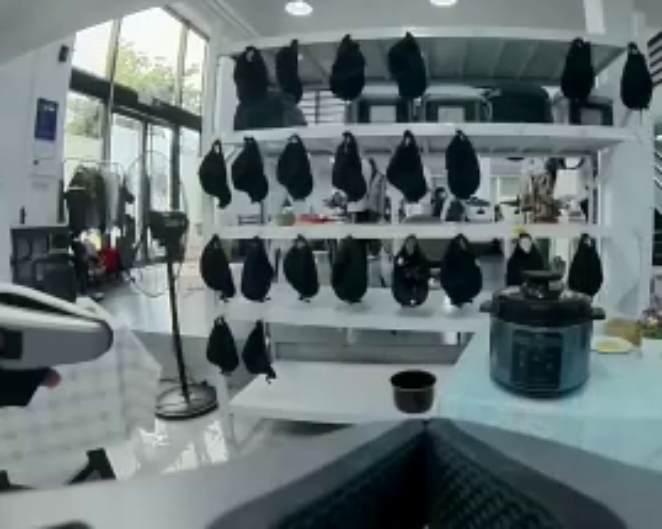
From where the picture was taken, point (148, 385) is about 1.3 meters away.
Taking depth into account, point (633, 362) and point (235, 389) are 1.9 meters apart.
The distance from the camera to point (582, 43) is 1.1 meters.
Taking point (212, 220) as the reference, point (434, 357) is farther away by 0.5 meters.
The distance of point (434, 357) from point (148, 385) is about 1.6 meters.
